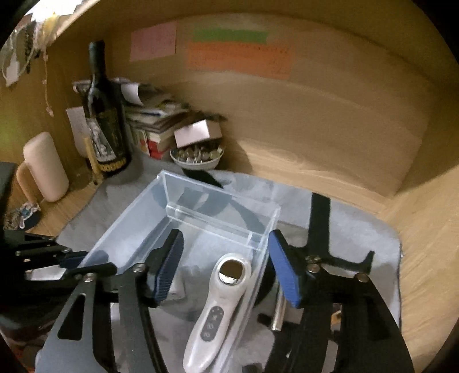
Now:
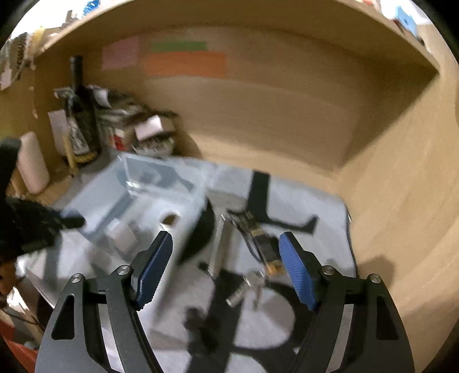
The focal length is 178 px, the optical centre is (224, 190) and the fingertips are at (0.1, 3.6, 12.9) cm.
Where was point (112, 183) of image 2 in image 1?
[148, 206]
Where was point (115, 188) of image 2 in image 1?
[152, 213]
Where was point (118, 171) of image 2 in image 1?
[156, 192]
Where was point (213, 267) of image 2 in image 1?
[276, 320]
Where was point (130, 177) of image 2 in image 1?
[170, 200]
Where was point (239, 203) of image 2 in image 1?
[301, 236]
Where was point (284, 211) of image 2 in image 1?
[345, 247]
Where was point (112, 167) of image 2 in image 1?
[147, 186]
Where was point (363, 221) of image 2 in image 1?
[415, 262]
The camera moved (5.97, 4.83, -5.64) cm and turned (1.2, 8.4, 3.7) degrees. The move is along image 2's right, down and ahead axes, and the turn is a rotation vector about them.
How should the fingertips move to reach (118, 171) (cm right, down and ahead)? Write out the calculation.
Match in image 1: (156, 192)
Lens distortion: too large to triangulate
Depth by eye: about 26.6 cm
Right of the camera: about -18.3 cm
Down from the camera: about -3.3 cm
From the fingertips = (right, down, depth) - fingertips = (-18.3, -3.3, 26.6) - (0.1, 3.6, 12.9) = (-18.4, -6.9, 13.7) cm
If I closed now, would that point be between the fingertips? no
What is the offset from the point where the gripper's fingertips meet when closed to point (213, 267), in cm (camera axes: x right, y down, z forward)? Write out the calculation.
Match in image 1: (276, 320)
Lens distortion: too large to triangulate
Depth by eye: about 21.5 cm
Right of the camera: about -1.5 cm
Down from the camera: about 10.1 cm
From the fingertips = (right, down, depth) - fingertips = (-1.5, 10.1, 21.5) - (0.1, 3.6, 12.9) = (-1.6, 6.5, 8.6) cm
If I closed now, would that point be between the fingertips? no
